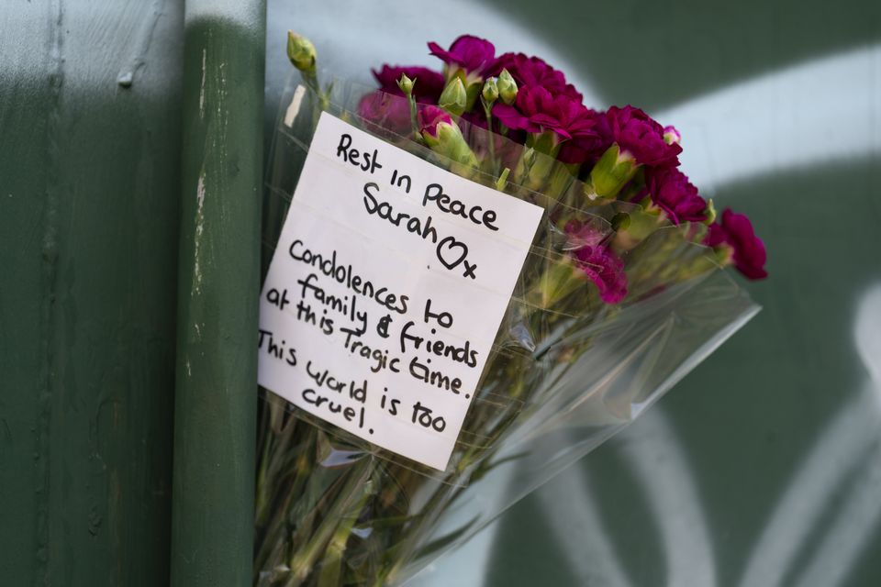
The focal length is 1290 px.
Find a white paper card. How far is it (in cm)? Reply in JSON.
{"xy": [387, 292], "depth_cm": 57.9}
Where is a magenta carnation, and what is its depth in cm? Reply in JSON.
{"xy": [547, 114], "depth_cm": 56.3}
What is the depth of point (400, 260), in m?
0.578
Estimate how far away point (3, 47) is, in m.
0.591
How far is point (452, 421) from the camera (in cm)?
57.4
